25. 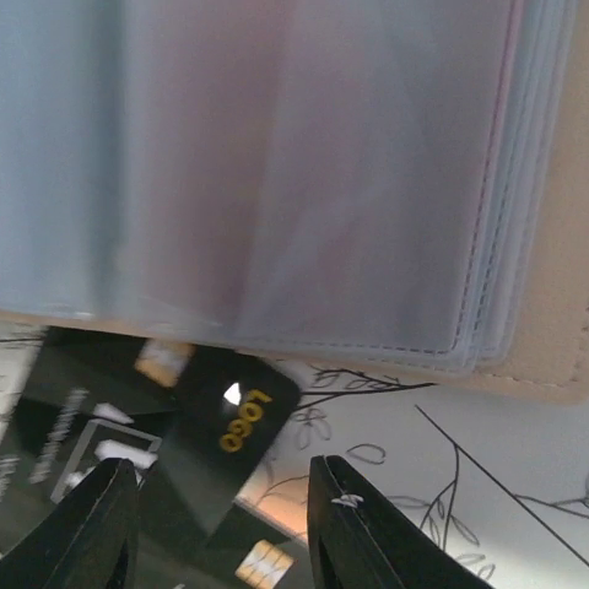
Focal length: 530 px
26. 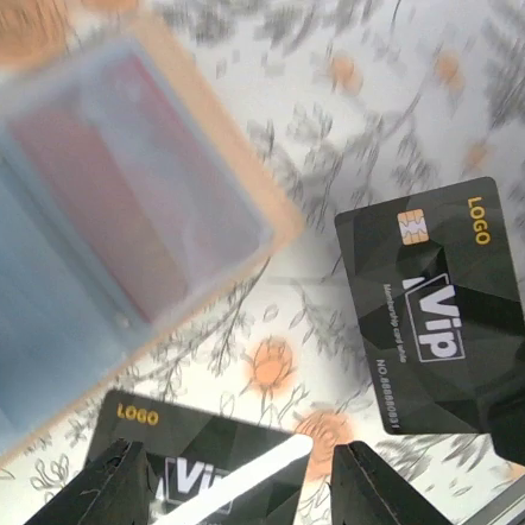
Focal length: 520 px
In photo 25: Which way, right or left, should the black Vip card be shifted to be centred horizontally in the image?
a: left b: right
b
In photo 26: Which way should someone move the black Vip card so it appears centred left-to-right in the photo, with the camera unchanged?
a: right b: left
b
